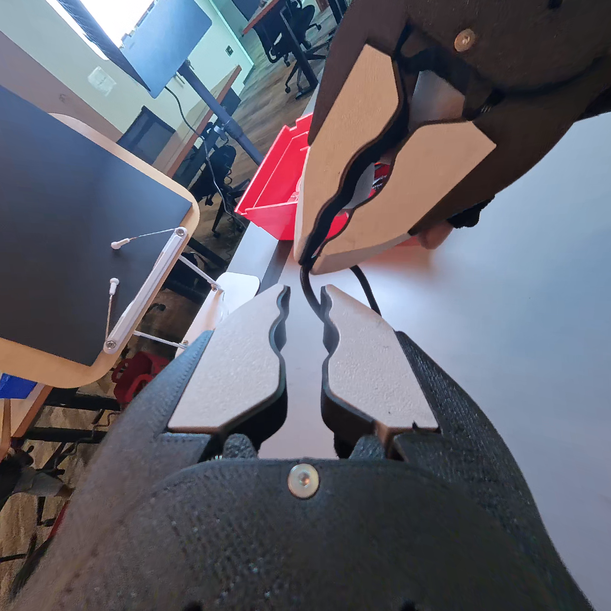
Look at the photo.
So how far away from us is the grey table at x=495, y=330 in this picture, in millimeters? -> 240
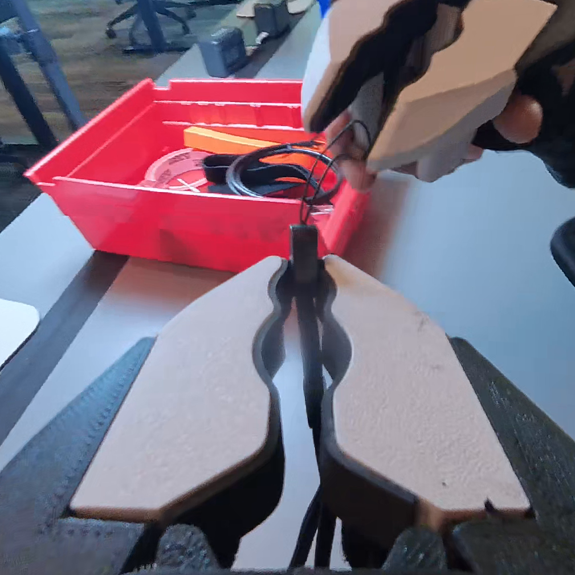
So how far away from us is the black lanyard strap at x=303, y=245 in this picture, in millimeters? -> 119
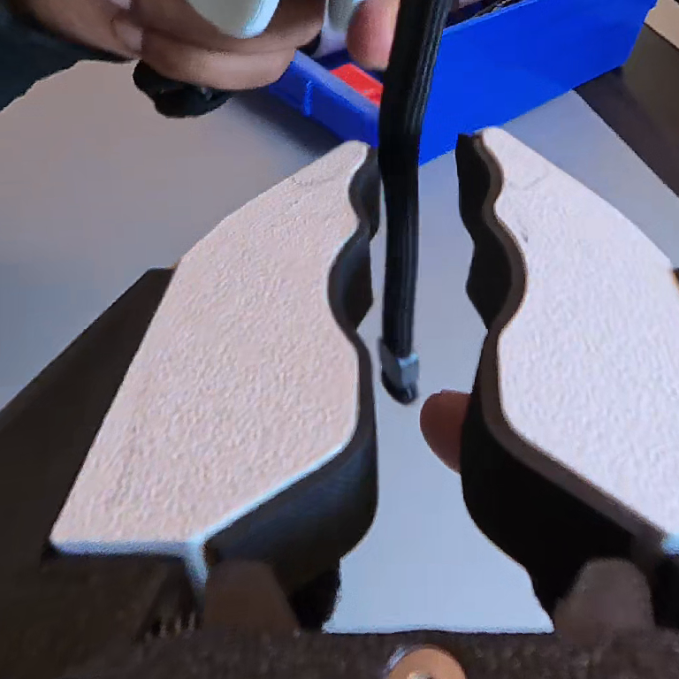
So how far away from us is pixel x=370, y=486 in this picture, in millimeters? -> 82
